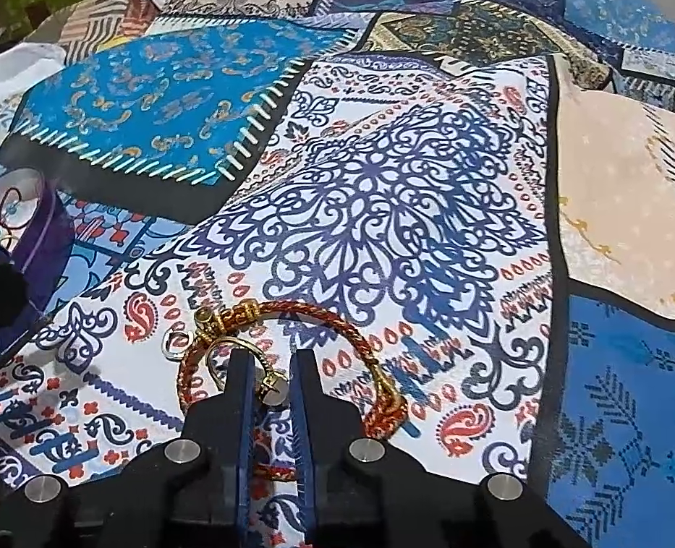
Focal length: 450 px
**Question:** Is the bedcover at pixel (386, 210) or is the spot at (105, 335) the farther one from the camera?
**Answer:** the bedcover at pixel (386, 210)

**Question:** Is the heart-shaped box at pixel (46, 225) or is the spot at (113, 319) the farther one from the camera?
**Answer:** the heart-shaped box at pixel (46, 225)

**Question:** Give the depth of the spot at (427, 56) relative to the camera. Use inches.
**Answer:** 11.6 inches

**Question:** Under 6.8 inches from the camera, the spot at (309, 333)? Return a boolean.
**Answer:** true

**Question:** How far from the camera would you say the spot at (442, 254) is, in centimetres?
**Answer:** 15.1 centimetres

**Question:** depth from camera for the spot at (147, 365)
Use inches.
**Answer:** 5.1 inches

